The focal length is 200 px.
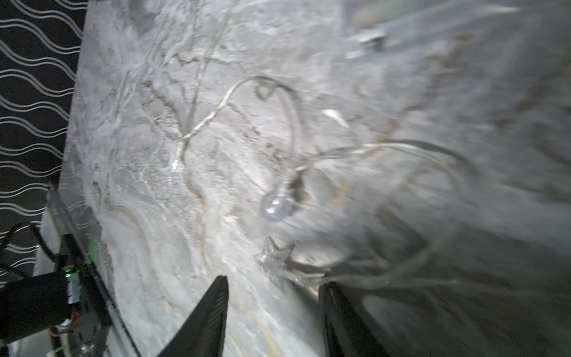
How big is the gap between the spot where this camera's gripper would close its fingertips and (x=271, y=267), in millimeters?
23

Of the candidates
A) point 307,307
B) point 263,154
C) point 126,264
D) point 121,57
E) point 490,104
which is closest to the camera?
point 490,104

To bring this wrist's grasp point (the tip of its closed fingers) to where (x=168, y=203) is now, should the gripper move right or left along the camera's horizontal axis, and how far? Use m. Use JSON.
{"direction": "left", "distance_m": 0.099}

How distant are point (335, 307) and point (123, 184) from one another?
0.861ft

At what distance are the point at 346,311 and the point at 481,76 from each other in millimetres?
94

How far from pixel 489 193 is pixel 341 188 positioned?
5.2 centimetres

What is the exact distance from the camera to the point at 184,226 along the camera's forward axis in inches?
6.56

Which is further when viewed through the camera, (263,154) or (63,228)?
(63,228)

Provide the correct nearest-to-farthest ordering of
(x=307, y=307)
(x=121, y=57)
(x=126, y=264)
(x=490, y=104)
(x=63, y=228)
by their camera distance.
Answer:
(x=490, y=104) < (x=307, y=307) < (x=126, y=264) < (x=121, y=57) < (x=63, y=228)

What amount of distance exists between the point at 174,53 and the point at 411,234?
23.1cm

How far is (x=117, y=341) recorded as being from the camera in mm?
219

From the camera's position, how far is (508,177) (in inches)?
2.71

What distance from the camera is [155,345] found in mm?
179

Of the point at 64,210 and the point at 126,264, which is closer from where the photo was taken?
the point at 126,264

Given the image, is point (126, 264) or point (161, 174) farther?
point (126, 264)

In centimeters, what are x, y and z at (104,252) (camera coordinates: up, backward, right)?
(-9.3, -25.7, -22.2)

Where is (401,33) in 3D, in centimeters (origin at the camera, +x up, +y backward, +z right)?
(5.8, -8.8, 5.5)

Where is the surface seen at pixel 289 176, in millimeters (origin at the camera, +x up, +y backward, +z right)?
(-1, -116, 7)

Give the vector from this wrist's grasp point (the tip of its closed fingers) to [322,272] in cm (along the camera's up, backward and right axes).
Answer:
(0.4, -0.6, 2.3)

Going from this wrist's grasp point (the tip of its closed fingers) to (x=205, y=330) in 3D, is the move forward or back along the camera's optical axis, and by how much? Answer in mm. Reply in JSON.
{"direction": "back", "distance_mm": 30}

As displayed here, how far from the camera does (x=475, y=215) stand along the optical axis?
0.238ft

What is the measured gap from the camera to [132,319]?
0.205m

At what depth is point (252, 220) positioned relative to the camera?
12.8cm

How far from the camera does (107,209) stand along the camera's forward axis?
0.259m

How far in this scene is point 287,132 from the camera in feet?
0.387

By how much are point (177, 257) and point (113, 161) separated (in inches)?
6.80

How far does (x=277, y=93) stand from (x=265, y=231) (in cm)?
7.9
